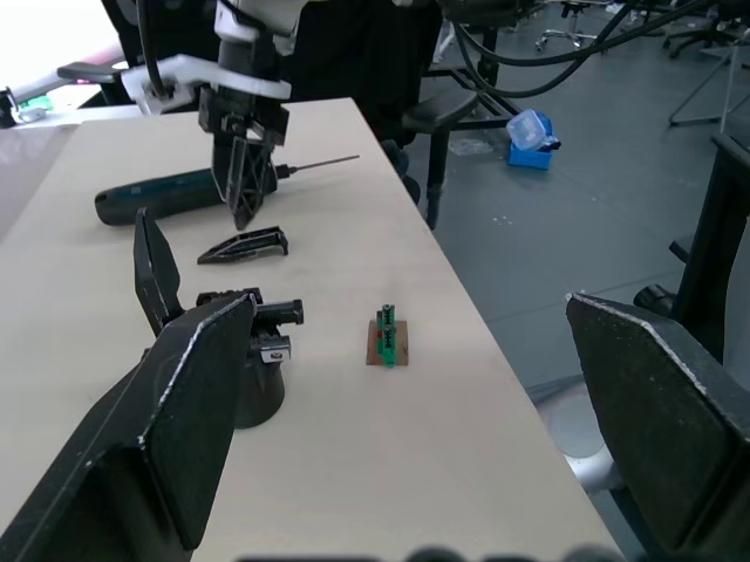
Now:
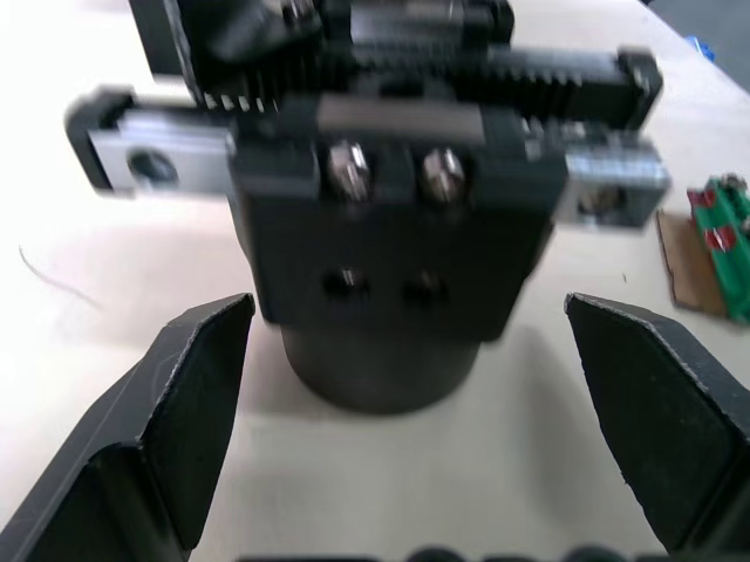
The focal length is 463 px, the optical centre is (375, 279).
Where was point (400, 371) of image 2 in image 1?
[245, 411]
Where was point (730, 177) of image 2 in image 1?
[386, 305]
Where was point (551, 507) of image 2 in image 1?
[300, 444]
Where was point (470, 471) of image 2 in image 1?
[276, 440]
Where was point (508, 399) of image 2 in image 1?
[291, 414]
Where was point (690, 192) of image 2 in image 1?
[379, 310]
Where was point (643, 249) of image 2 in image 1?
[359, 341]
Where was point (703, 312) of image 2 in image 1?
[375, 364]
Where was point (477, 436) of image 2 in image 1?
[279, 428]
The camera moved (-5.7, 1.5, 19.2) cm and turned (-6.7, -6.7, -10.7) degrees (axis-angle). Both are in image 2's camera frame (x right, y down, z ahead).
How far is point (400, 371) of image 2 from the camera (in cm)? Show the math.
Match in image 1: (245, 411)
Lens distortion: small
Corrected for the turn = (245, 411) rotated by (6.7, 6.7, 10.7) degrees = (288, 332)
Disparity in x = 288 − 400 = -112 px
Pixels from centre = 288 − 375 = -87 px
Depth = (focal length × move right − pixels from centre × move ahead) ÷ disparity = (463 × (-5.7) − (-87) × 19.2) ÷ (-112) = (-2639.1 − (-1670.4)) ÷ (-112) = -968.7 ÷ (-112) = 8.6 cm
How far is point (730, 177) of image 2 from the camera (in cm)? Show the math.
Match in image 1: (386, 305)
Lens distortion: small
Corrected for the turn = (386, 305) rotated by (6.7, 6.7, 10.7) degrees = (440, 258)
Disparity in x = 440 − 730 = -290 px
Pixels from centre = 440 − 375 = 65 px
Depth = (focal length × move right − pixels from centre × move ahead) ÷ disparity = (463 × (-5.7) − 65 × 19.2) ÷ (-290) = (-2639.1 − 1248) ÷ (-290) = -3887.1 ÷ (-290) = 13.4 cm
